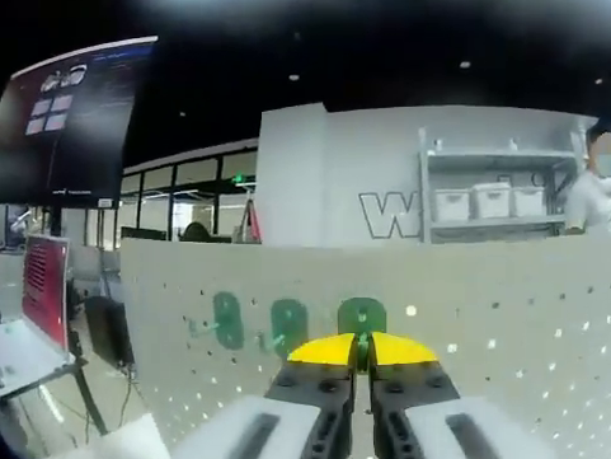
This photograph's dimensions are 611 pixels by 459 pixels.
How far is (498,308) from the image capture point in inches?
4.84

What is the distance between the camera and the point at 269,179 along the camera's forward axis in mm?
2829

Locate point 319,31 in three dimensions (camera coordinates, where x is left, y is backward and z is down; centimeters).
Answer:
(-3.4, -174.8, -159.3)

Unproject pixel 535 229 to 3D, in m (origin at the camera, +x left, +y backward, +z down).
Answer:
(-2.159, -1.867, 0.048)

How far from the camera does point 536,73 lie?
1.56m

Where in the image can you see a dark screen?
(57, 125)

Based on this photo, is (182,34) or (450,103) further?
(450,103)

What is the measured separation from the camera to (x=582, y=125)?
154.1 centimetres

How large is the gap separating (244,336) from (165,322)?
0.312ft

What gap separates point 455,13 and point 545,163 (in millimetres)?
1605

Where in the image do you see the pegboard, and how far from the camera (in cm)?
[545, 327], 10.9 cm

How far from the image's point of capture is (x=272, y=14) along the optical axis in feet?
5.22

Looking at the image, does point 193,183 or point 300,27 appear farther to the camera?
point 193,183

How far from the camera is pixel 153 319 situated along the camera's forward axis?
0.745ft

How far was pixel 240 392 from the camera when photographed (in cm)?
18.6

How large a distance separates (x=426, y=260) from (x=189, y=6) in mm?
2406

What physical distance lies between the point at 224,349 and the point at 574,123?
354.6cm

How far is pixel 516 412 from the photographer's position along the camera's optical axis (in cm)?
11.0

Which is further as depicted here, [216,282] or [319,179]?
[319,179]
